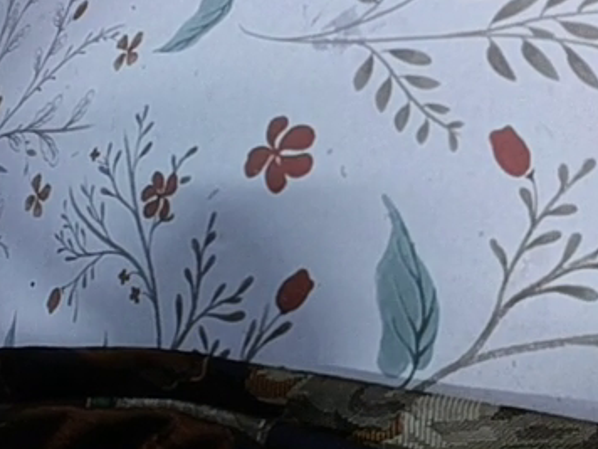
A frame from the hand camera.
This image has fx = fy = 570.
Prompt: How far back from the lens is the spot at (140, 204)? In m, please.
Response: 0.142 m.

Prompt: The spot at (353, 7) closer than the spot at (385, 433)? Answer yes or no.
Response: No.

Prompt: What's the distance from my viewpoint to the spot at (71, 152)? In m, please.
Response: 0.163 m.

Prompt: Which of the spot at (331, 123) or the spot at (464, 427) is the shorter distance from the camera?
Response: The spot at (464, 427).

Prompt: What is the distance between the camera and the spot at (326, 66)? In m, please.
Response: 0.118 m.

